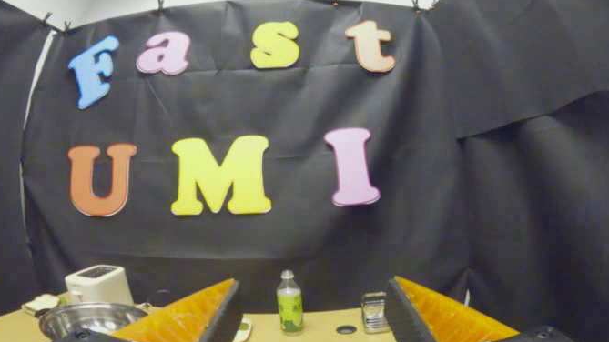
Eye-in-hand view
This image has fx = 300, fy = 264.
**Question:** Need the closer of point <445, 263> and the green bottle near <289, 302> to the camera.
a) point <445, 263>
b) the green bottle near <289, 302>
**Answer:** b

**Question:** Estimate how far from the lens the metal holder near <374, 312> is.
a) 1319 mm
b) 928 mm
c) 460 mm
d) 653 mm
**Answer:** d

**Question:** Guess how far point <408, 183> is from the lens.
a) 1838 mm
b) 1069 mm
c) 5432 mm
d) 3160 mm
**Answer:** b

